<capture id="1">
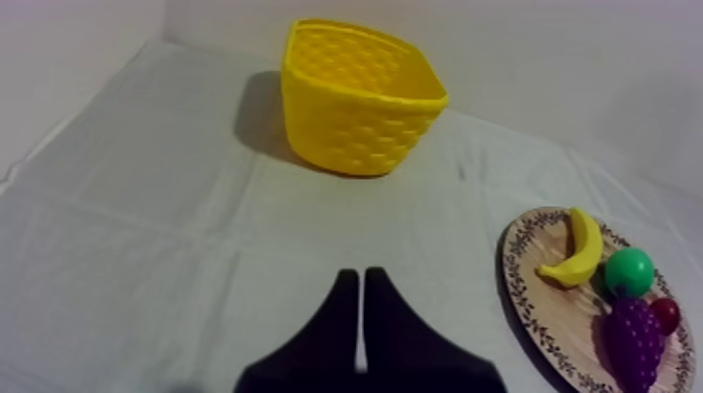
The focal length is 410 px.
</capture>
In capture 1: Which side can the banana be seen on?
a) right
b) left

a) right

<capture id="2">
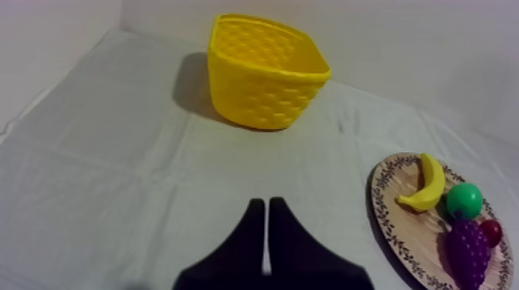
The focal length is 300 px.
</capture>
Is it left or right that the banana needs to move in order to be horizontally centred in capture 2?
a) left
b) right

a) left

